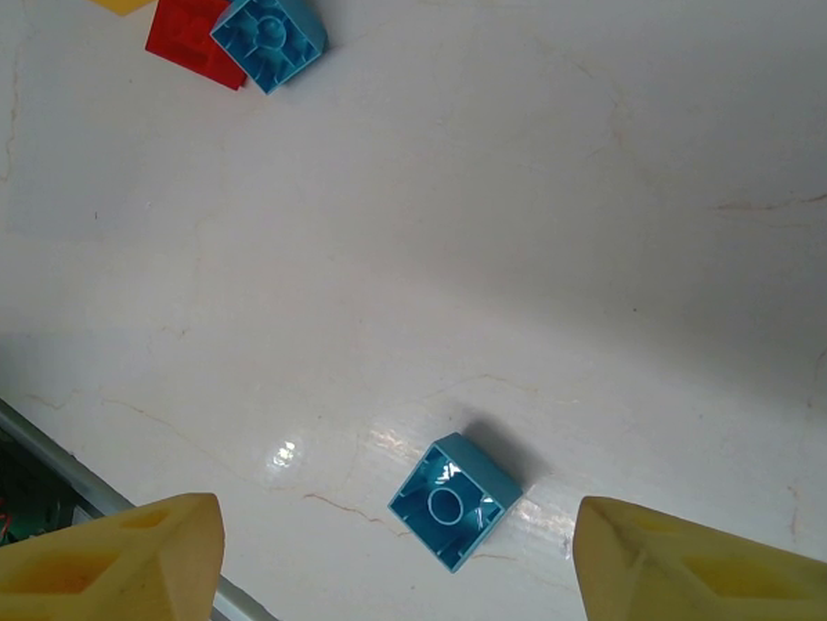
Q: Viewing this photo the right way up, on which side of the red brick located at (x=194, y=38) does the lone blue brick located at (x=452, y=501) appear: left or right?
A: right
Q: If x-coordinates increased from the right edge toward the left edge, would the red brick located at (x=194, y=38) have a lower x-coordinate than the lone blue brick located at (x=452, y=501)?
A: no
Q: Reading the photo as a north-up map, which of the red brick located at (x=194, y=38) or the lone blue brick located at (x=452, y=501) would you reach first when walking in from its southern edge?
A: the lone blue brick
